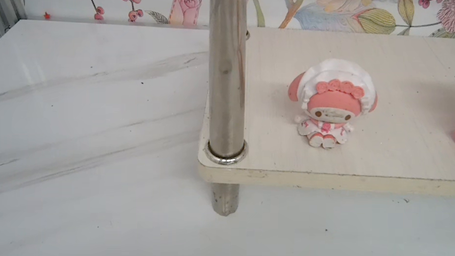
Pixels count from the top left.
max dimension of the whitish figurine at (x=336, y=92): 0.064 m
